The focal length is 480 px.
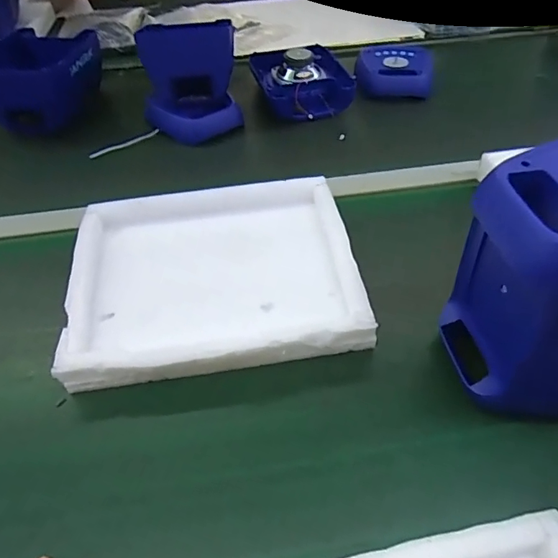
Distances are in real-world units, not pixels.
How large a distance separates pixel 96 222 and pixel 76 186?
0.403m

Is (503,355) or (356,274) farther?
(356,274)

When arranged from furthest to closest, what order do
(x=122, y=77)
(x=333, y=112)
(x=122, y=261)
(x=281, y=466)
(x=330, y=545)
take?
(x=122, y=77) > (x=333, y=112) > (x=122, y=261) > (x=281, y=466) > (x=330, y=545)

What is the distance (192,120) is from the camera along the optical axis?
0.894 metres

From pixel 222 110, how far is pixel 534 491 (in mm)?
781

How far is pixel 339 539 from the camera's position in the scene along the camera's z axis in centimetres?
44.5

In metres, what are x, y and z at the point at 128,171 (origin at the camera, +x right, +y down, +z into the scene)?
(-0.313, -0.223, 0.991)

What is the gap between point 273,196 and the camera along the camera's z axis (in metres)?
0.728

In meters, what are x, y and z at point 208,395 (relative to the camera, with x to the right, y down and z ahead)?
(-0.080, 0.132, 0.541)

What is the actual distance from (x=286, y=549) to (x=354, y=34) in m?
1.197

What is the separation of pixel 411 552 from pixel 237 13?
1371 millimetres

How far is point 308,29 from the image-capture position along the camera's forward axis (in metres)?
1.237

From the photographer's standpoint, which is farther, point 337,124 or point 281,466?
point 337,124

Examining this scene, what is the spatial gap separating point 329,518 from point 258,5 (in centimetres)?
132.2

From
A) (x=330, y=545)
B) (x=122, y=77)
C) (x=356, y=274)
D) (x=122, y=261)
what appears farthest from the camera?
(x=122, y=77)

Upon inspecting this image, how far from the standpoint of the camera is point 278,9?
1.334 m

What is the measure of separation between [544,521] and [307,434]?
22.1cm

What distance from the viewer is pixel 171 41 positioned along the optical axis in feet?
2.869

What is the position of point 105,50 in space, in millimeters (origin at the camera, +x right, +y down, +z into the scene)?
(-426, -559, 1167)

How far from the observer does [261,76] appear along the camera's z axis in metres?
1.005

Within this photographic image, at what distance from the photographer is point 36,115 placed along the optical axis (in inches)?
36.71

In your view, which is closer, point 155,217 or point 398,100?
point 155,217

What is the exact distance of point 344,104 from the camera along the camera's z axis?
935mm
